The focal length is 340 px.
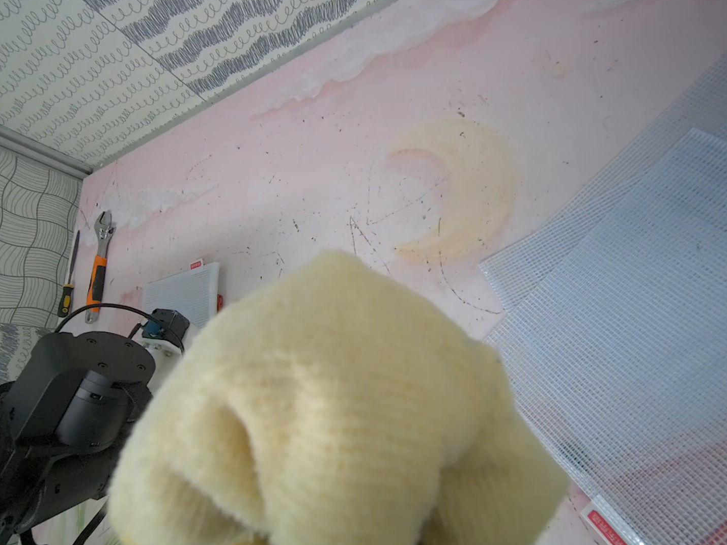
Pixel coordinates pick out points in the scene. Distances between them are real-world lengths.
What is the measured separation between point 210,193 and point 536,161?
1.465 feet

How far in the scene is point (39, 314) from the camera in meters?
0.64

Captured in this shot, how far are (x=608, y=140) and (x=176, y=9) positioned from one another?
53.7cm

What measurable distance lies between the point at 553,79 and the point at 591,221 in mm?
140

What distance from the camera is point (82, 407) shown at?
0.673 feet

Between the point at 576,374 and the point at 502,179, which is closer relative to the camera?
the point at 576,374

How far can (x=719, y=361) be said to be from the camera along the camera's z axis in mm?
245

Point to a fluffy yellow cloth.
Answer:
(334,406)

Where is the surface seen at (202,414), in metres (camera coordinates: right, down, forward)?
(-0.030, 0.025, 0.062)

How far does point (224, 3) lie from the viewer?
1.480 feet

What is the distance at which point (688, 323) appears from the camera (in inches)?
10.10

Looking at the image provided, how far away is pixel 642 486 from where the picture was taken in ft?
0.81

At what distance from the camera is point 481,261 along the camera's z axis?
327 millimetres

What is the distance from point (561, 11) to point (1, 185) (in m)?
0.94

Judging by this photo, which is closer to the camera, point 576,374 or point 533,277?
point 576,374

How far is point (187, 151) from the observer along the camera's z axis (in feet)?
1.91

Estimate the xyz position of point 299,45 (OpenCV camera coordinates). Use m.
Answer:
(-0.099, -0.321, 0.513)

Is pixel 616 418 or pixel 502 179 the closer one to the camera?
pixel 616 418
